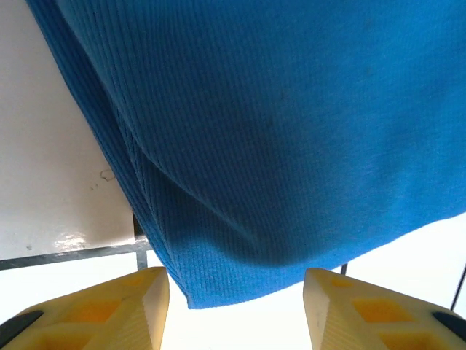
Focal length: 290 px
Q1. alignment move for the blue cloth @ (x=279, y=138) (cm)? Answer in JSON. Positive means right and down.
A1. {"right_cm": 1.5, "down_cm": -4.0}

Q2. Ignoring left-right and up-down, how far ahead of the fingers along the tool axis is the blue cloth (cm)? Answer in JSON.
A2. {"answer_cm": 2.6}

